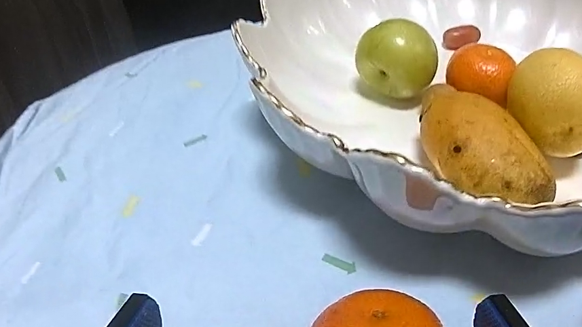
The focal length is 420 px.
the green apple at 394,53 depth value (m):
0.218
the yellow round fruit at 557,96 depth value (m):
0.165
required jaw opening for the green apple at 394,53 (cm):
4.6
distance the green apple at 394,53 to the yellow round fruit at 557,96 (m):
0.091
